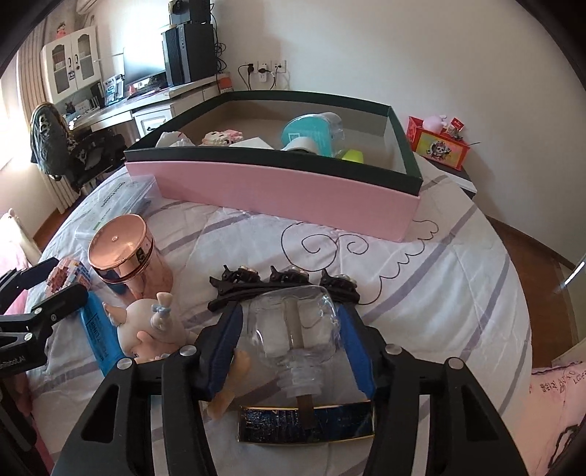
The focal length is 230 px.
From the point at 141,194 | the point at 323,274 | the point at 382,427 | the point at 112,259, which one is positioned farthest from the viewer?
the point at 141,194

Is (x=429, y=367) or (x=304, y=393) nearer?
(x=429, y=367)

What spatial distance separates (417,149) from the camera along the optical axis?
0.937m

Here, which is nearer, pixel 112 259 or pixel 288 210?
pixel 112 259

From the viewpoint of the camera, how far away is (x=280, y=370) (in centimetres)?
9.7

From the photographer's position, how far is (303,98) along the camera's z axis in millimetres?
297

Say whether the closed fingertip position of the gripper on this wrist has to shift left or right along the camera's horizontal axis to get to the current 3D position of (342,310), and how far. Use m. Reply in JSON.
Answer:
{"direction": "right", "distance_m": 0.025}

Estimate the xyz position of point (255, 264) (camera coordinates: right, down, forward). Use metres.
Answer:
(-0.023, 0.010, 0.154)

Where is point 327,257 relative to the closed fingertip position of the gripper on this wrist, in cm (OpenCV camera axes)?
(2.6, -3.2, 2.8)

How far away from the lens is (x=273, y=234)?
0.172 m

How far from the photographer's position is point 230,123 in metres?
0.327

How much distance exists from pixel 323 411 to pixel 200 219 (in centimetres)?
17.1

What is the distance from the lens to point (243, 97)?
1.030 feet

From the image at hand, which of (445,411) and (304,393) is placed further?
(304,393)

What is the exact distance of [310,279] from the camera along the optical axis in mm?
146

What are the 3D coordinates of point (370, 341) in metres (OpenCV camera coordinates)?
(0.031, 0.034, 0.077)

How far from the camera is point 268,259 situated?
0.516 ft

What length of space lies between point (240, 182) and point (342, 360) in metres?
0.144

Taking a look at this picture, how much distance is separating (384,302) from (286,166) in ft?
0.366

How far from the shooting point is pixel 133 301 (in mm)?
120

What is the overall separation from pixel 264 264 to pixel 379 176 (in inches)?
3.86

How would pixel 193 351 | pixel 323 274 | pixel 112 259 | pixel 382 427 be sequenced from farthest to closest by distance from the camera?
pixel 323 274 → pixel 112 259 → pixel 193 351 → pixel 382 427

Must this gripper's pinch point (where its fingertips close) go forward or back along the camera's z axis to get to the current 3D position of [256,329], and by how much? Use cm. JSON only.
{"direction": "back", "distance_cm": 2.4}

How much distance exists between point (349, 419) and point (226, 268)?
11.5 cm

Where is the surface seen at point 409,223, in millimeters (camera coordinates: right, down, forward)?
(90, -21, 150)

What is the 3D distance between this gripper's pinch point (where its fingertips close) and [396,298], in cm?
7.0

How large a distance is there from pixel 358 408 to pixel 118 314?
0.125 metres
